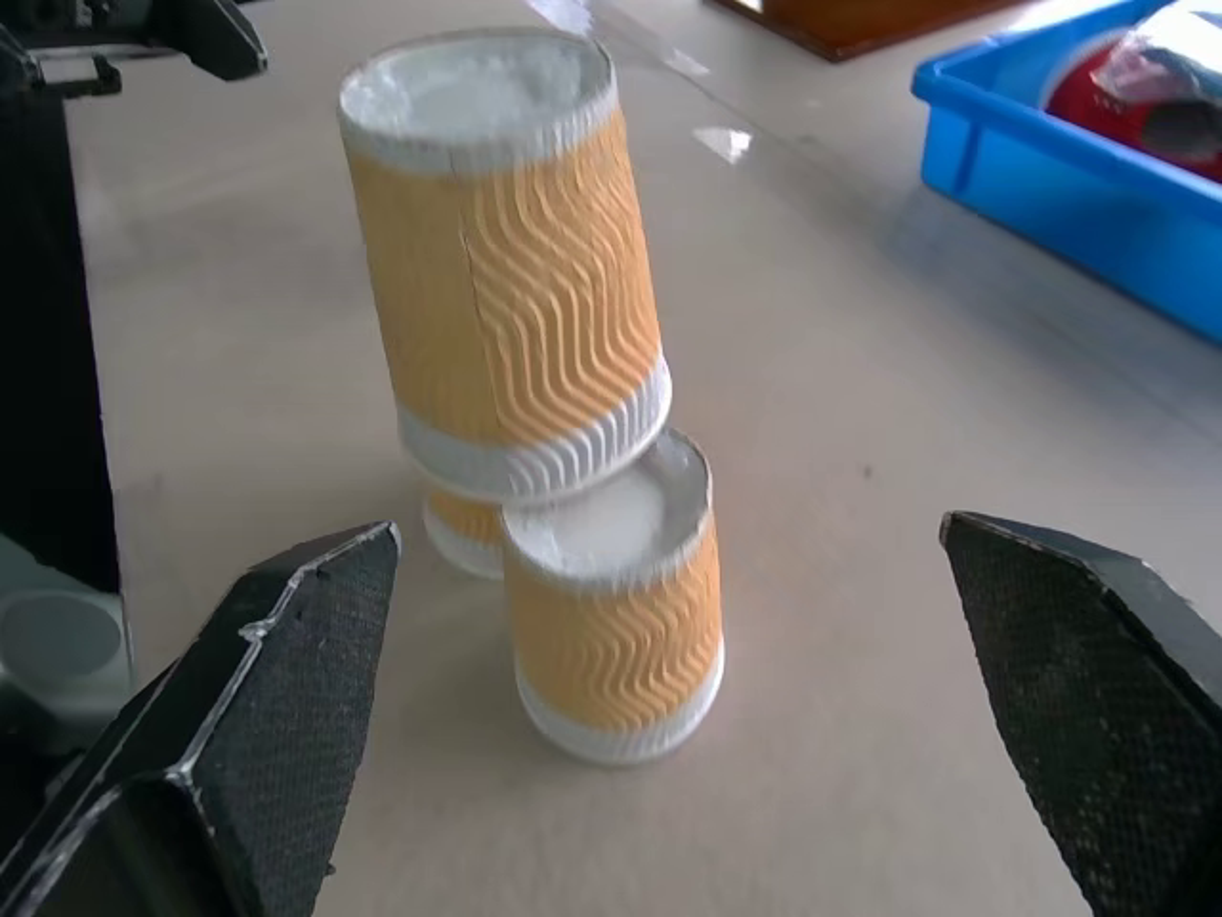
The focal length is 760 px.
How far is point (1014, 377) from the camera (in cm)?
32.7
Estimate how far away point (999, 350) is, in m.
0.338
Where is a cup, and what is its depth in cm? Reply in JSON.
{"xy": [485, 142], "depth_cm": 13.6}
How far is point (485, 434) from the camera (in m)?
0.172
